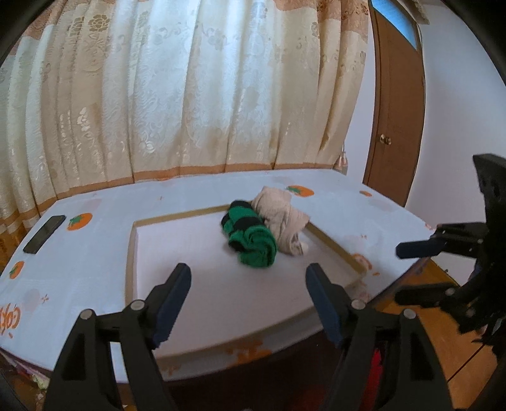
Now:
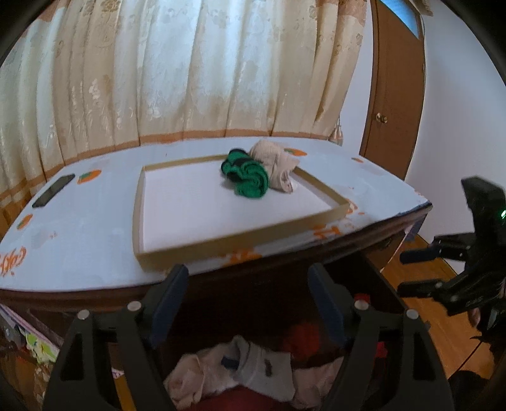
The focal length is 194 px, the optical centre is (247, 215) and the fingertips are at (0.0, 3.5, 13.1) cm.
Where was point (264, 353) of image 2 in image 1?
out of view
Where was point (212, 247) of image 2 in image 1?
[217, 349]
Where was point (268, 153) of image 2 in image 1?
[276, 210]
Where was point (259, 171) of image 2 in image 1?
[266, 238]
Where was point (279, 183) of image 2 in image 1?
[288, 247]
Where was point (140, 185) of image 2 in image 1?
[132, 244]
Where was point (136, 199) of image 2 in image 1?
[128, 262]
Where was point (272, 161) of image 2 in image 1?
[280, 219]
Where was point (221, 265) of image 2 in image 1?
[228, 365]
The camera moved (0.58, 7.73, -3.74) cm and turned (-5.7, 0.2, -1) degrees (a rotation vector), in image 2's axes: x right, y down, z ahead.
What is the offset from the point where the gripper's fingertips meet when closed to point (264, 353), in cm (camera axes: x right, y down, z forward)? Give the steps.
In image 1: out of view, so can't triangulate
Depth by eye ≈ 20.5 cm
Right of the camera ≈ 2.3 cm
Down from the camera ≈ 18.0 cm
Offset = (right, down, depth) - fingertips = (2.3, 18.0, 20.5) - (0.0, 3.5, 13.1) = (2.3, 14.5, 7.4) cm
Between the fingers? no
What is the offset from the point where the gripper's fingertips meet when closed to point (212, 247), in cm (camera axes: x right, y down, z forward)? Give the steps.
In image 1: (217, 349)
Lens distortion: too large to triangulate
Depth by eye ≈ 19.8 cm
Right of the camera = (x - centre x) · depth / focal length = (212 - 247) · 19.8 / 194 = -3.6 cm
Down from the camera = (y - centre y) · depth / focal length = (247 - 215) · 19.8 / 194 = 3.3 cm
Offset = (right, down, depth) - fingertips = (-3.6, 3.3, 19.8) - (0.0, 3.5, 13.1) = (-3.6, -0.2, 6.7) cm
Between the fingers? no
